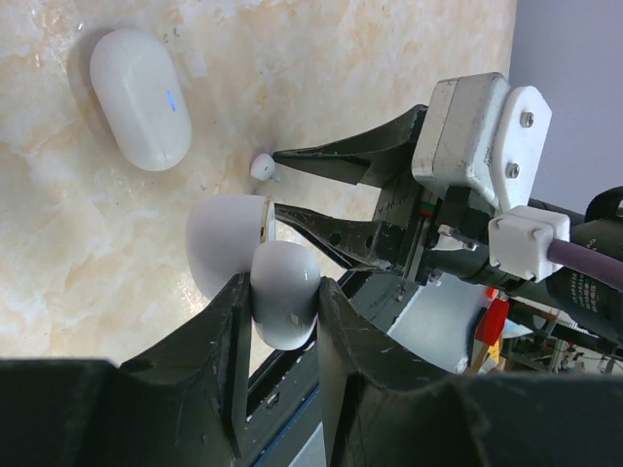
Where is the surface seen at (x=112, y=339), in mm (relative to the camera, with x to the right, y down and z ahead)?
(-116, 61, 236)

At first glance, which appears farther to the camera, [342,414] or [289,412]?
[289,412]

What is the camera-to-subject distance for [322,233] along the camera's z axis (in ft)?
0.814

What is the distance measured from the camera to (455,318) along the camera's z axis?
32.21 inches

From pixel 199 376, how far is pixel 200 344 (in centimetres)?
2.3

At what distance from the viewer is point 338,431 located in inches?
3.11

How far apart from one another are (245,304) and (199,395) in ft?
0.199

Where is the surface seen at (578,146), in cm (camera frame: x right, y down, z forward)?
(45.1, -14.8, 74.0)

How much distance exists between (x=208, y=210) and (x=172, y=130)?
0.084 meters

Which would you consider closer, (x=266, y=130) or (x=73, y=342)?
(x=73, y=342)

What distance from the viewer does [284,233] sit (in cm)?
33.6

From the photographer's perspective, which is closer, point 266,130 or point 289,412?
point 266,130

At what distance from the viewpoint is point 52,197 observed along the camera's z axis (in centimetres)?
18.8

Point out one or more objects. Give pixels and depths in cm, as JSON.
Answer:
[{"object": "small white earbud", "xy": [262, 165], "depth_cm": 28.8}, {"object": "white charging case", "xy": [283, 297], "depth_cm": 12.5}]

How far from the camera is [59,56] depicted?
0.574 feet

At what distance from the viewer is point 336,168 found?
0.275 meters

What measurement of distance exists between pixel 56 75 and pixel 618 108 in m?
0.775

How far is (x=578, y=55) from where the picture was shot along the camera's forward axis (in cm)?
66.1
